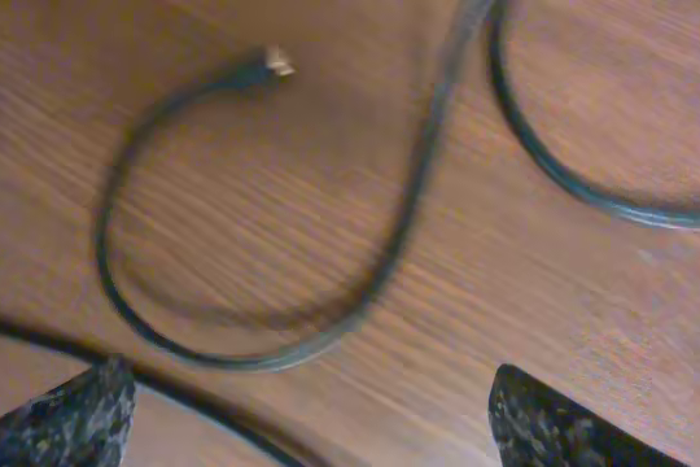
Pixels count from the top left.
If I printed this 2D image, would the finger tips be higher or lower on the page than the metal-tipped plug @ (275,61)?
In the 2D image, the finger tips appear lower than the metal-tipped plug @ (275,61).
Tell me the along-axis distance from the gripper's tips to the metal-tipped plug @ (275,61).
It's 12.7 cm.
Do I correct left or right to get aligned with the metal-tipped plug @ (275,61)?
Left.
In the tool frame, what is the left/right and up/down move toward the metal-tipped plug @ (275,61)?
It's 2.0 cm to the left and 5.9 cm up.
